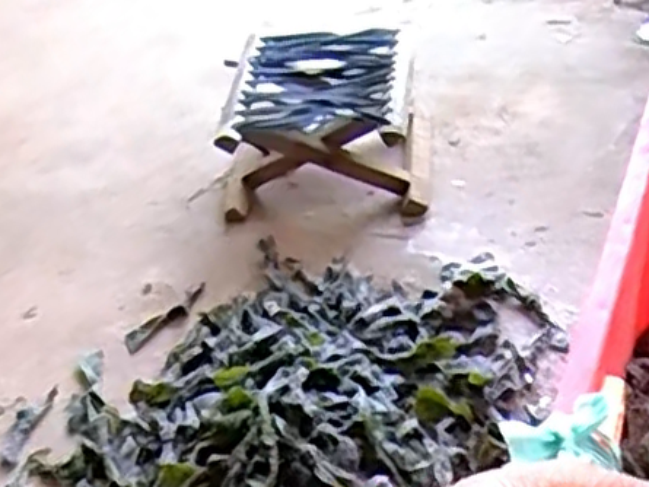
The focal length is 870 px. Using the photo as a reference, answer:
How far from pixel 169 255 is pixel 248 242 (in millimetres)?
98

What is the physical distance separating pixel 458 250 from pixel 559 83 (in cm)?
42.1

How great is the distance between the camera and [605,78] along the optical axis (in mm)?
1299

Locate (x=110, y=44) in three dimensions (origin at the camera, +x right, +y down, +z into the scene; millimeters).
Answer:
(-360, -334, 1460)

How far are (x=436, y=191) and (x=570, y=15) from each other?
0.525m

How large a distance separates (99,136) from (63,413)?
0.507 metres

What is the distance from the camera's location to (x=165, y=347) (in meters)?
0.939

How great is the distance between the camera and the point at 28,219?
1171mm

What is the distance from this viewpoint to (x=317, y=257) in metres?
1.026

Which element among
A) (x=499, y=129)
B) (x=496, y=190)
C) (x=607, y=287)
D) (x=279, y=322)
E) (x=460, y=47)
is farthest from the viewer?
(x=460, y=47)

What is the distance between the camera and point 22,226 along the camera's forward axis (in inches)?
45.65

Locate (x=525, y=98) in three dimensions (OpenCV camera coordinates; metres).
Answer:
(0.296, -0.214, 1.276)

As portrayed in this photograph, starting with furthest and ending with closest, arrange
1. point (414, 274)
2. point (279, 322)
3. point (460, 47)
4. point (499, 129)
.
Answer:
1. point (460, 47)
2. point (499, 129)
3. point (414, 274)
4. point (279, 322)

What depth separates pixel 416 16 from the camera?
1.534 metres

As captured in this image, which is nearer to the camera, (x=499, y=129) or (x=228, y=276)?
(x=228, y=276)

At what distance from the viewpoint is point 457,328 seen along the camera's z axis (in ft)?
2.898

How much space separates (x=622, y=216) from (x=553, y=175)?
58.1 cm

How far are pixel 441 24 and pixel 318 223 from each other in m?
0.576

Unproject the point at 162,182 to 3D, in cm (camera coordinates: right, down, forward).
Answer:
(-22.2, -8.3, 119.2)

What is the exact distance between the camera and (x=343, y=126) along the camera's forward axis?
1.062 m

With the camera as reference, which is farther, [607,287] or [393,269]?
[393,269]

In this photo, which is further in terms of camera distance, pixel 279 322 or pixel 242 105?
pixel 242 105

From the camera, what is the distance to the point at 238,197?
1126 mm
